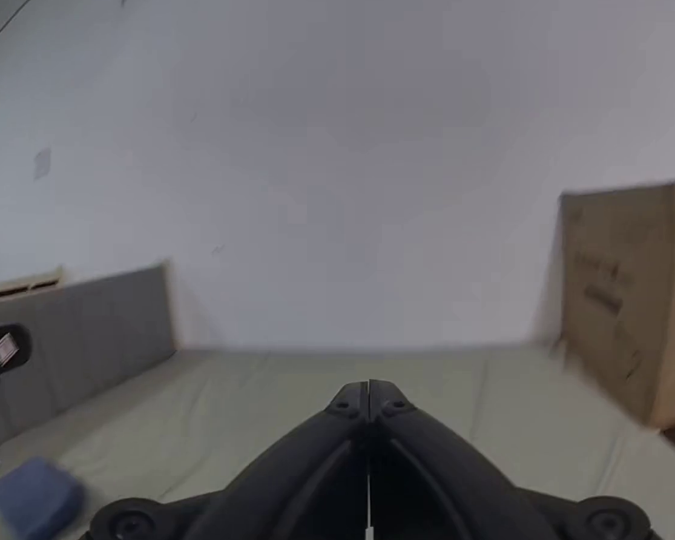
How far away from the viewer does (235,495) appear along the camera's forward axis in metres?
0.059

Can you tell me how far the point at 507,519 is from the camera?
48 mm

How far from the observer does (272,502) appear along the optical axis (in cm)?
5.8

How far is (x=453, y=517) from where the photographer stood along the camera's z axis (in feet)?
0.175

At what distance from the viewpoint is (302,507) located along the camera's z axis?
0.193ft

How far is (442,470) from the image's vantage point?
65 mm

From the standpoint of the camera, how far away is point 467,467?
2.54 inches

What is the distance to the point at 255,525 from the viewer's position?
0.051 meters
